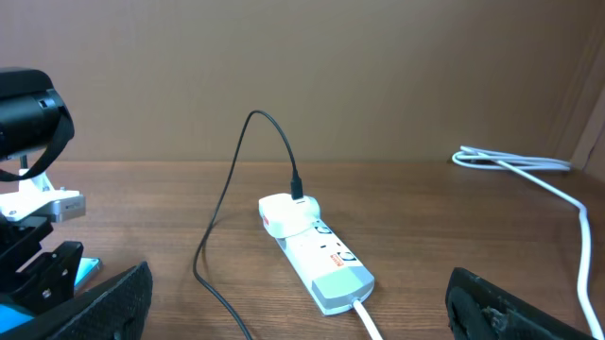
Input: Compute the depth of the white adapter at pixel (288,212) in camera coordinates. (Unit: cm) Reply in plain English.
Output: The white adapter at pixel (288,212) sits 37.0 centimetres from the camera.
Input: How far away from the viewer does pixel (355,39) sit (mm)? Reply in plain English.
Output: Along the camera's viewing axis, pixel (355,39) is 561 millimetres out.
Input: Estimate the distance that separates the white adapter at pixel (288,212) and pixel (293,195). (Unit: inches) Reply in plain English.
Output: Straight-line distance, the white adapter at pixel (288,212) to pixel (293,195): 1.1 inches.
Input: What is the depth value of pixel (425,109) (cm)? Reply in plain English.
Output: From where the picture was taken, pixel (425,109) is about 61.7 centimetres away.
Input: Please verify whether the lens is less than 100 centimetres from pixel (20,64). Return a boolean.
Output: true
